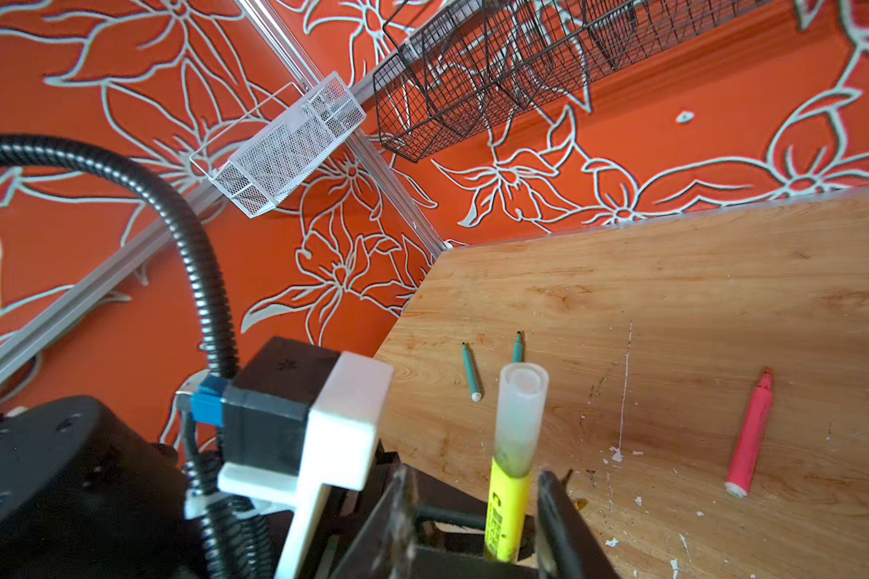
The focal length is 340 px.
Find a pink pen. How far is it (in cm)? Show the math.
Position in the image: (749, 434)
Endpoints: (735, 495), (768, 368)
Size in the image = sqrt((768 - 735)^2 + (495 - 368)^2) = 131 px
Real size: about 12.1 cm
Distance from the camera = focal length * real size / size in the image = 340 * 12.1 / 131 = 31.4 cm
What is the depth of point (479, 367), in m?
0.57
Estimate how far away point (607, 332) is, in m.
0.47
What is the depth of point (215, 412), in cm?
11.2
